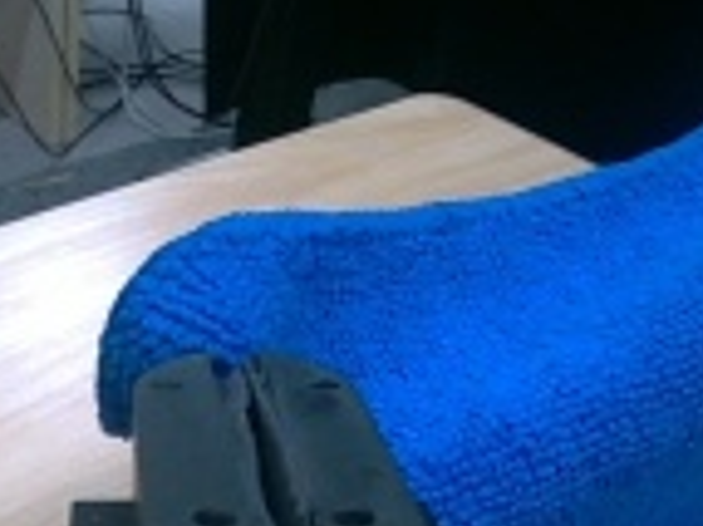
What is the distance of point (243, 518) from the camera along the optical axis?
0.08 m

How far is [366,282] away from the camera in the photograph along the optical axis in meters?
0.15

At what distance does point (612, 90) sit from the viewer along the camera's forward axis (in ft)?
4.99

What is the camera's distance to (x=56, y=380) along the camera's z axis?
0.42m

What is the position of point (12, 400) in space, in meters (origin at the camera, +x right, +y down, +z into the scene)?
(-0.133, 0.054, 0.404)

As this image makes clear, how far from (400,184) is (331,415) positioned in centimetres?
51.9

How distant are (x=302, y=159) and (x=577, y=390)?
18.86 inches

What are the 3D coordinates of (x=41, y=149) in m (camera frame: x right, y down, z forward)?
(-0.523, -0.195, 1.776)

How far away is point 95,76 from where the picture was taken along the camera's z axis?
204.4 centimetres

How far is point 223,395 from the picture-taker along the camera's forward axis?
4.30 inches

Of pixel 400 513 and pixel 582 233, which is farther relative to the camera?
pixel 582 233

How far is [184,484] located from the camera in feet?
0.28

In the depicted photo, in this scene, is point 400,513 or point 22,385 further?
point 22,385

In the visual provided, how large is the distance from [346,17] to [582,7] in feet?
1.27

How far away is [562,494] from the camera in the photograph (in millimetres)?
136

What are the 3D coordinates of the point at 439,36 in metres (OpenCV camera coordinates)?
(0.120, -0.332, 1.698)

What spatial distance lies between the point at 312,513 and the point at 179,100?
199.3 centimetres

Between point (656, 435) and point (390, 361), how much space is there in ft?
0.13

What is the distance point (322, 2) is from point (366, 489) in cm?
167.8

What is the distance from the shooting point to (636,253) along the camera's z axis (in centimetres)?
18.3

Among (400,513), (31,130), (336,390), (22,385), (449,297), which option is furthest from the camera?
(31,130)

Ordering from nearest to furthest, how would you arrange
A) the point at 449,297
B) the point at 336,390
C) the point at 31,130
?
the point at 336,390 → the point at 449,297 → the point at 31,130
